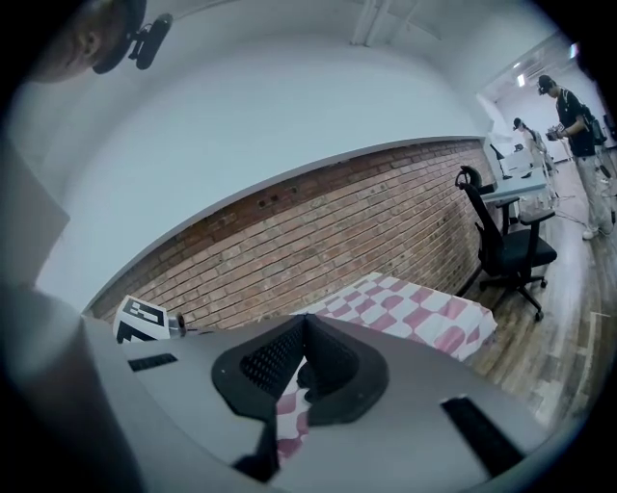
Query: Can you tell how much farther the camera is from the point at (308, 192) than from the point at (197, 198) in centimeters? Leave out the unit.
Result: 19.9
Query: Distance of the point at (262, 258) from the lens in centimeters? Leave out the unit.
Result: 74.3
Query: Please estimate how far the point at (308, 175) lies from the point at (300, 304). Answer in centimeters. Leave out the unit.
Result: 71.9
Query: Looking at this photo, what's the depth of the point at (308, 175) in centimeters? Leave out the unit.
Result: 77.5
